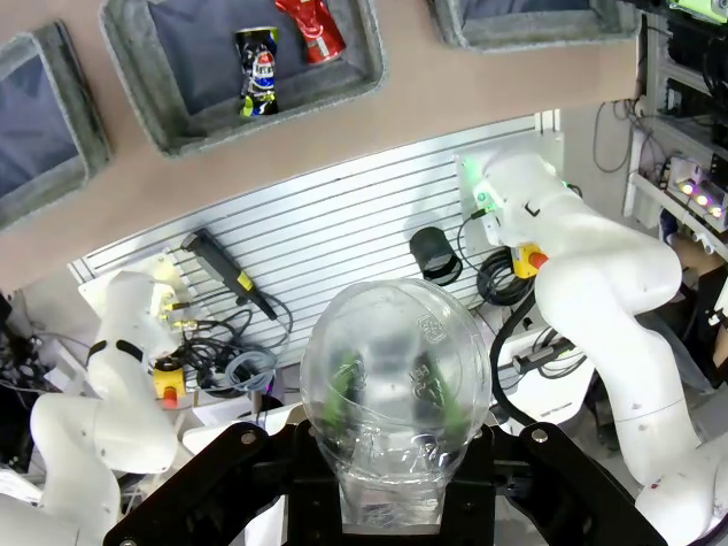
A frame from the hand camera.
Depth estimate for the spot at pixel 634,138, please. 159.0 centimetres
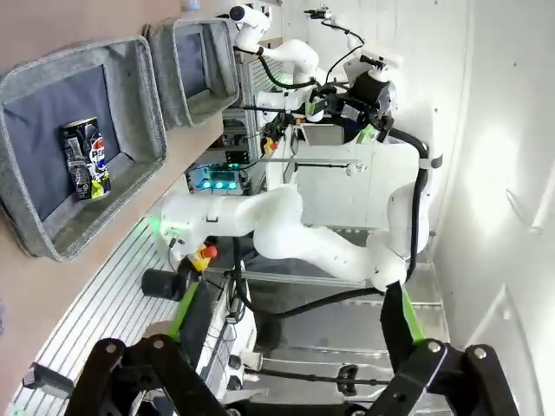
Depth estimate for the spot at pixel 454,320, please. 309.4 centimetres
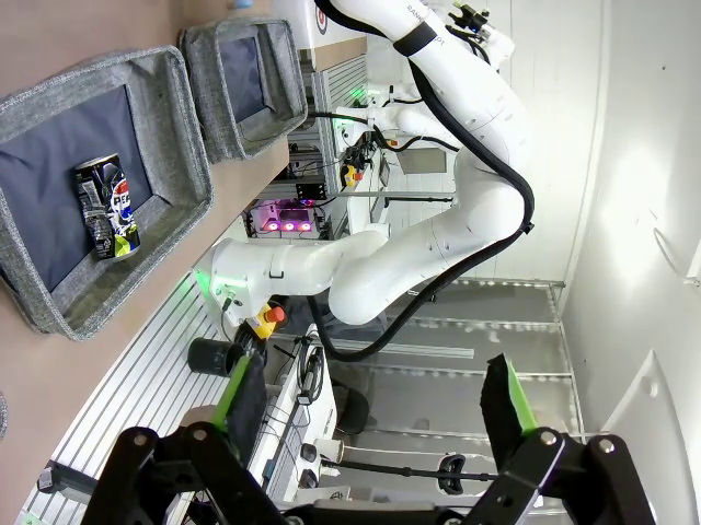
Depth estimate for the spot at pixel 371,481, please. 262.9 centimetres
